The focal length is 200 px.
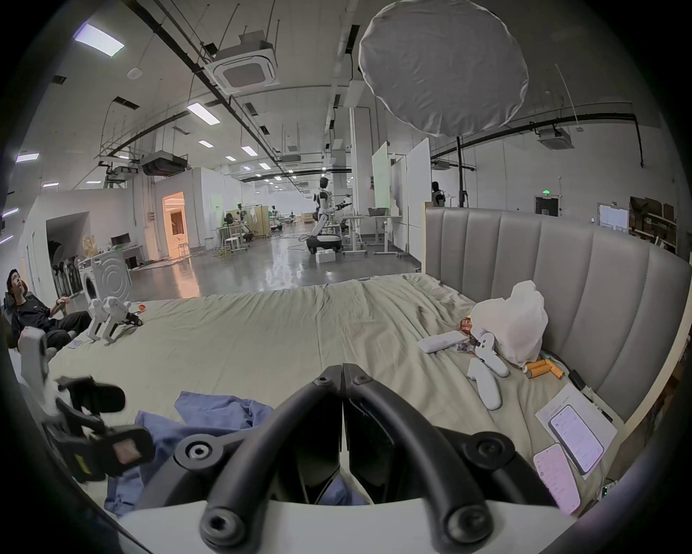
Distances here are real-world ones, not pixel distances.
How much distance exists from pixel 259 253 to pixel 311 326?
15.440 feet

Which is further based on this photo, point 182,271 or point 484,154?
point 484,154

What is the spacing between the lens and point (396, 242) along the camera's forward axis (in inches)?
158.87

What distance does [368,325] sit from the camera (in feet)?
2.04

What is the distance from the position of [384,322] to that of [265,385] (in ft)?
1.29

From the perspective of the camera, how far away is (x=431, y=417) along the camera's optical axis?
0.30 meters

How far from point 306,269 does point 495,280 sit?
2.85 metres

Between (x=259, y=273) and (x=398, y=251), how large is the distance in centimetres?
260.1

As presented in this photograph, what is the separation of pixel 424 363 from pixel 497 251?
0.43 metres

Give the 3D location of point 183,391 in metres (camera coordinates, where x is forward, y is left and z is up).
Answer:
(0.334, 0.384, -0.269)

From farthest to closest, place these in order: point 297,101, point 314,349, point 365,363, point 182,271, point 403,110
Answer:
point 297,101, point 182,271, point 403,110, point 314,349, point 365,363

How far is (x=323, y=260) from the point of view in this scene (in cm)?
341.3

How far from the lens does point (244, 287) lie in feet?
8.56

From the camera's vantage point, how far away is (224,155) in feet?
18.98

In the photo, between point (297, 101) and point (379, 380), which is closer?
point (379, 380)

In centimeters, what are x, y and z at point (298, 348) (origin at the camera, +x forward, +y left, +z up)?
(52.7, 13.1, -19.4)

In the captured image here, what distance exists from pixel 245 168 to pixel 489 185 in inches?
362.06

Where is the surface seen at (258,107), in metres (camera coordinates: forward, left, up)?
(4.668, 2.798, 5.448)

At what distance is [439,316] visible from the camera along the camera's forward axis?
2.027 feet

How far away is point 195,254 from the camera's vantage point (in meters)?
5.44

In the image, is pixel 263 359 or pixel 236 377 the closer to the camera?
pixel 236 377

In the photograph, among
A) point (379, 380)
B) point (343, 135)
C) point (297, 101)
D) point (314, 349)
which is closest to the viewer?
point (379, 380)

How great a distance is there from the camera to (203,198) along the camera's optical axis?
529.1 centimetres
